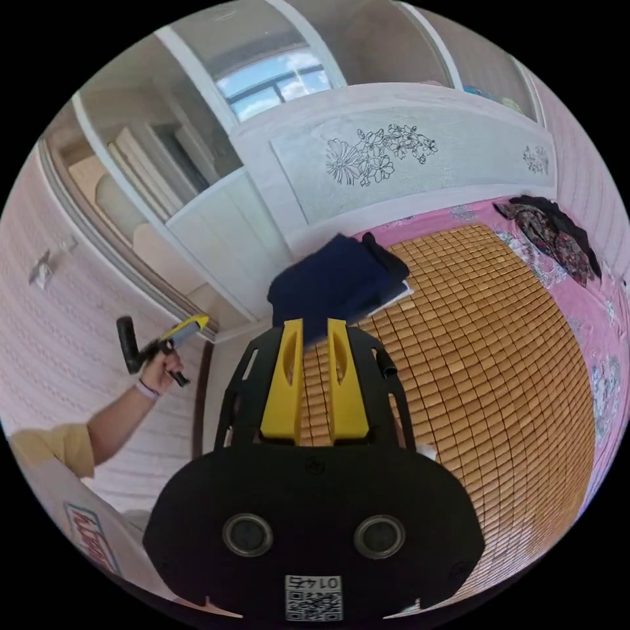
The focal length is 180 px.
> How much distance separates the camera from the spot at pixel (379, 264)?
440 mm
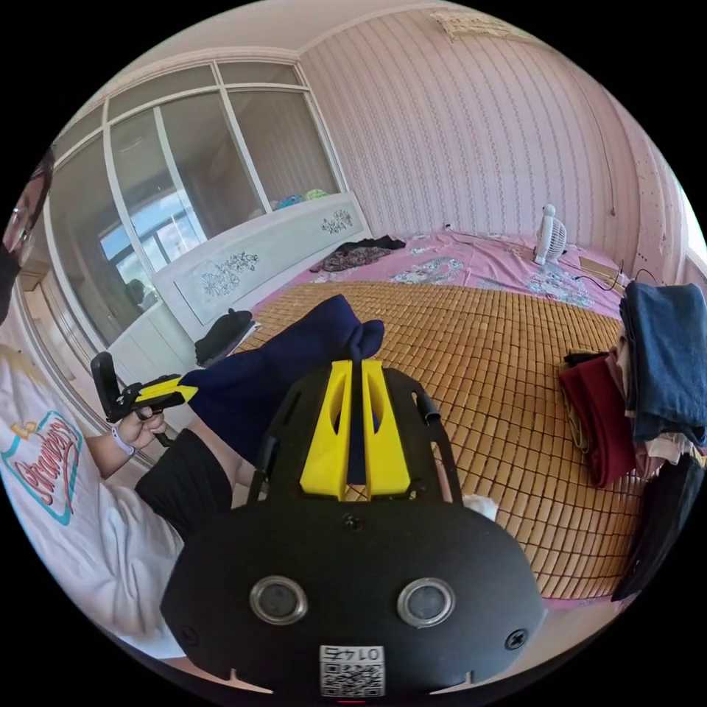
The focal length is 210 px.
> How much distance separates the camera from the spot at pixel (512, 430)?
304 mm
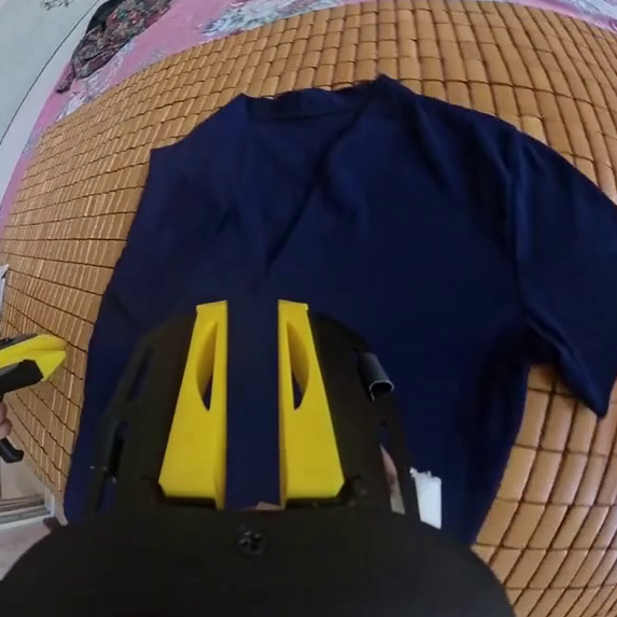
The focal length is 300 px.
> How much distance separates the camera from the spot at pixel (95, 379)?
301 mm
